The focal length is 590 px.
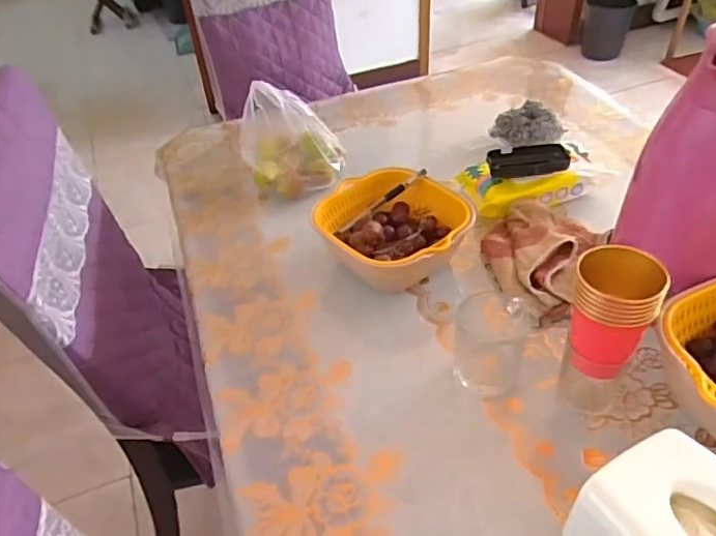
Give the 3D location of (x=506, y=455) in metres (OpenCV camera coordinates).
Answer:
(0.142, 0.181, 0.563)

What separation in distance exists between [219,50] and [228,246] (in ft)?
2.654

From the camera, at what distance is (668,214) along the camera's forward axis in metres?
0.603

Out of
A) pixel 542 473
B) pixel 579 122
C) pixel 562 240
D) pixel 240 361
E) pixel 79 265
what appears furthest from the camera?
pixel 579 122

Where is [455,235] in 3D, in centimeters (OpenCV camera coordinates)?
(11.5, -3.8, 69.0)

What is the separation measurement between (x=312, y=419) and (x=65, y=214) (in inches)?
19.48

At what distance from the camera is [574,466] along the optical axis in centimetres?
54.6

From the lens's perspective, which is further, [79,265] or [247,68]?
[247,68]

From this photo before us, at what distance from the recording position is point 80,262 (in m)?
0.832

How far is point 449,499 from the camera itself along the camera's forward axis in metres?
0.532

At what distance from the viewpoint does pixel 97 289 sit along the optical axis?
865 millimetres

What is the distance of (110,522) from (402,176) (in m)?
1.136

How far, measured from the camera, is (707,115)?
0.543m

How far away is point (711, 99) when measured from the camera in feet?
1.748

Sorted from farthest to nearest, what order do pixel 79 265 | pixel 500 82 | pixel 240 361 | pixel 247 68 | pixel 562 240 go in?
1. pixel 247 68
2. pixel 500 82
3. pixel 79 265
4. pixel 562 240
5. pixel 240 361

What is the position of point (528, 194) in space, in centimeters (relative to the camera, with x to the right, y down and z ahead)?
(23.8, -10.3, 81.4)

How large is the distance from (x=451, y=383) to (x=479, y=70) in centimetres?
72.2

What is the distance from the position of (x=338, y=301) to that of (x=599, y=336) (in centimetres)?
31.6

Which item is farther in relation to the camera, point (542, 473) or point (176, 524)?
point (176, 524)

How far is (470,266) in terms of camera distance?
0.784m

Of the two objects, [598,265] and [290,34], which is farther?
[290,34]

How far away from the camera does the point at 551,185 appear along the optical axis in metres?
0.813

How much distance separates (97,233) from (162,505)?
522 mm
